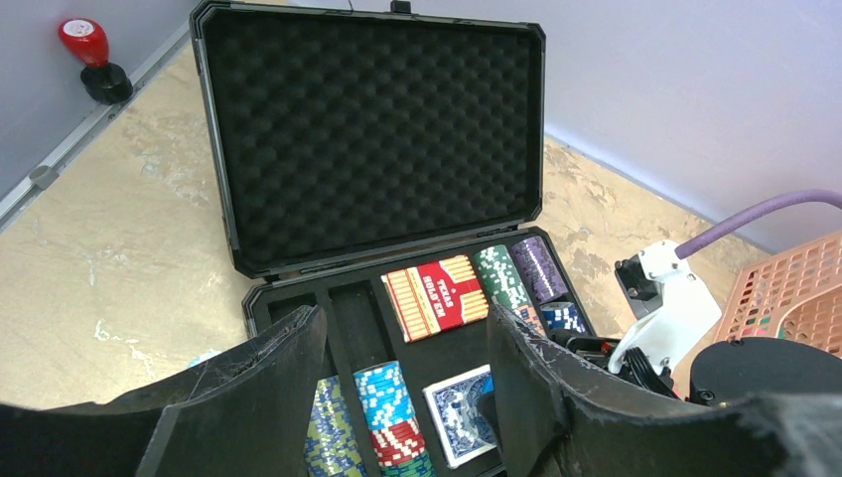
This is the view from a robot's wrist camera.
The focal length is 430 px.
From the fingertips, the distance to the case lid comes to 0.29 m.
